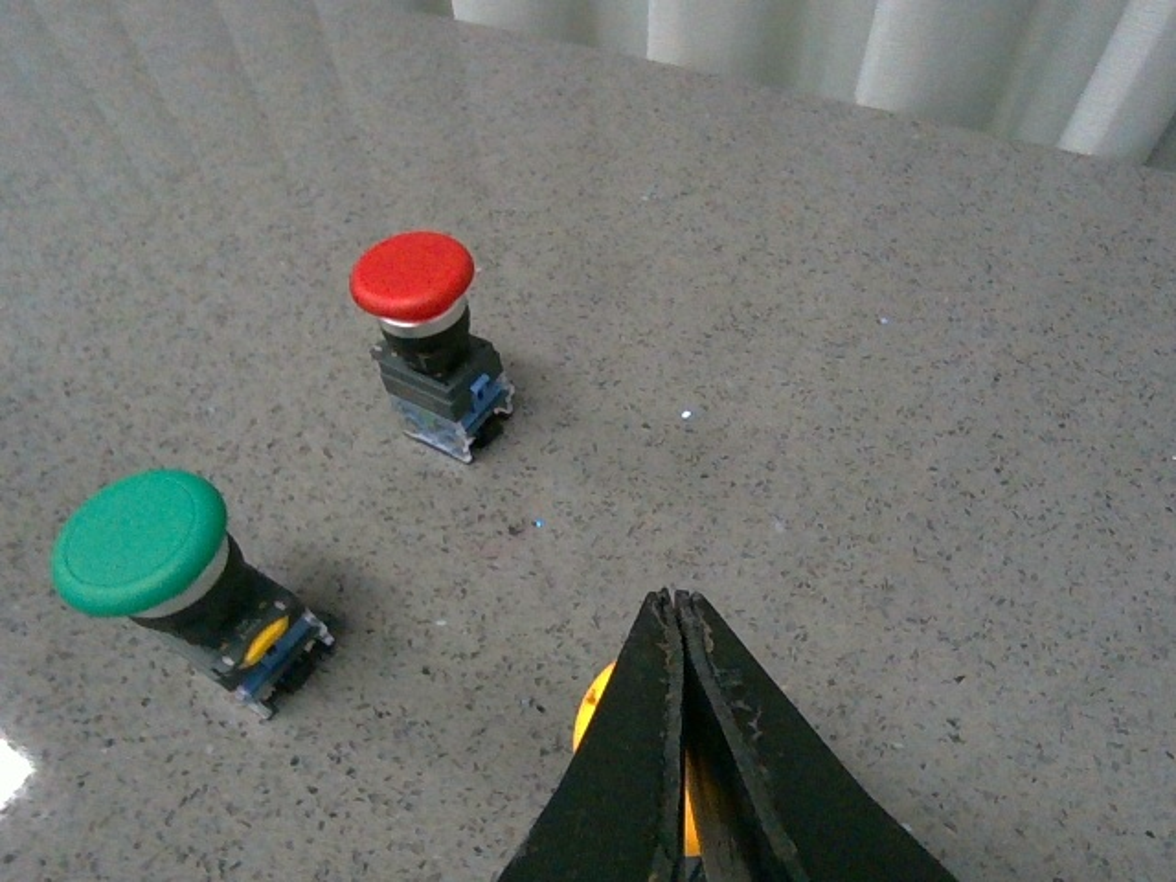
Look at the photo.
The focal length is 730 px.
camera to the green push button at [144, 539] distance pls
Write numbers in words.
seven inches

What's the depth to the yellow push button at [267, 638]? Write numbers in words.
eight inches

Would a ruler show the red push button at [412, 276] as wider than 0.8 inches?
yep

